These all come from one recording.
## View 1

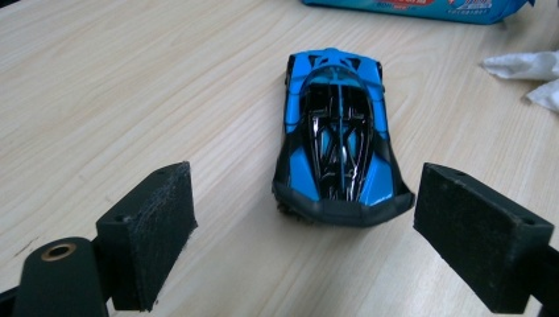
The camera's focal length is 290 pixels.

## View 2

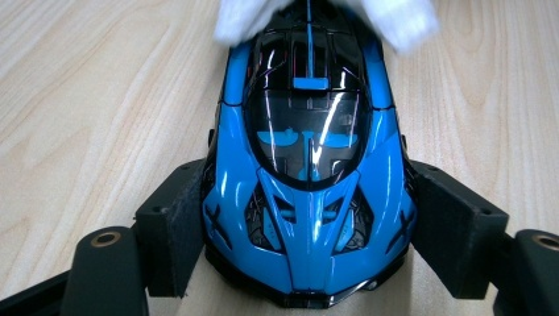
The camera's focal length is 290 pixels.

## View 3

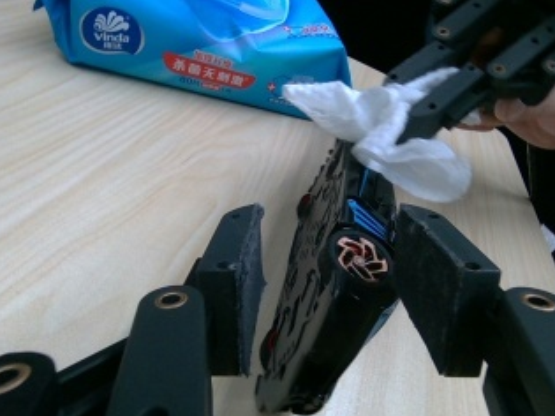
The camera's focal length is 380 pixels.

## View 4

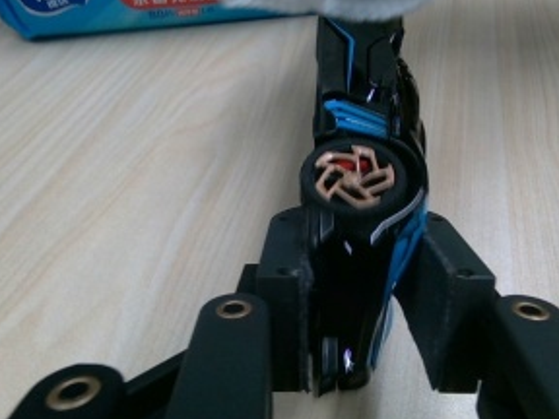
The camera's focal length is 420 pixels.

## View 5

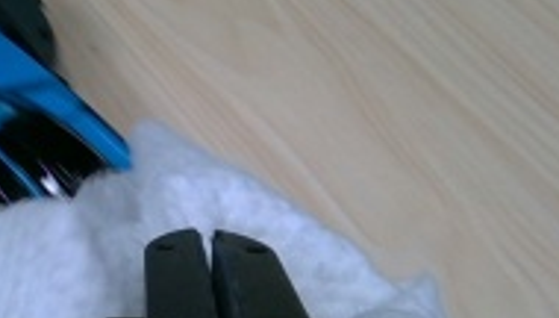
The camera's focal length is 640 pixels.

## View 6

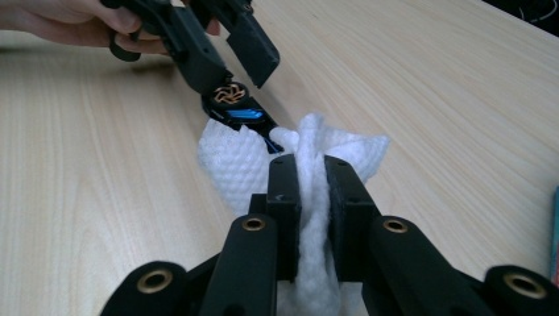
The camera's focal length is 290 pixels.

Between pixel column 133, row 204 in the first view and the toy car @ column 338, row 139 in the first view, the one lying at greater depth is the toy car @ column 338, row 139 in the first view.
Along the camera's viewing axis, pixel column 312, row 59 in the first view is 21 centimeters out.
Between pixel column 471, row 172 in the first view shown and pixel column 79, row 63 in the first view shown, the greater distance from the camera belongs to pixel column 79, row 63 in the first view shown.
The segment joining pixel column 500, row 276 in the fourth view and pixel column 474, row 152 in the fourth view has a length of 6 centimeters.
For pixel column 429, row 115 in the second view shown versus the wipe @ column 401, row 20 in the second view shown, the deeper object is pixel column 429, row 115 in the second view shown.
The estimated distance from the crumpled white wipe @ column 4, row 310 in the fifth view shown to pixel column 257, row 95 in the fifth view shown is 12 centimeters.
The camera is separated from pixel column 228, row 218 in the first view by 16 centimeters.
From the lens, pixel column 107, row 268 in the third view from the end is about 15 centimeters away.
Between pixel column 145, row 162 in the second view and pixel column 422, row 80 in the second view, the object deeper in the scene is pixel column 422, row 80 in the second view.
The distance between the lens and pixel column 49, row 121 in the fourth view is 21 centimeters.
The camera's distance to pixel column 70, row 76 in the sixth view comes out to 26 centimeters.
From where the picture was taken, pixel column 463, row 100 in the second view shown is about 13 centimeters away.
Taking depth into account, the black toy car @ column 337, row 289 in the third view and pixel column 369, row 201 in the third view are 5 centimeters apart.
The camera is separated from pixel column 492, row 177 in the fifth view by 20 centimeters.
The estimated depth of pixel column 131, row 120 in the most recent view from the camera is 23 centimeters.
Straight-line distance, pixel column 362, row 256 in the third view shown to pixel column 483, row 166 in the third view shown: 32 centimeters.
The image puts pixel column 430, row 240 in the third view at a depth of 8 centimeters.
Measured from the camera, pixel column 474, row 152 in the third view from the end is 18 centimeters away.
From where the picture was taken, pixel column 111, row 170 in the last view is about 20 centimeters away.
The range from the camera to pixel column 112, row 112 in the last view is 23 centimeters.
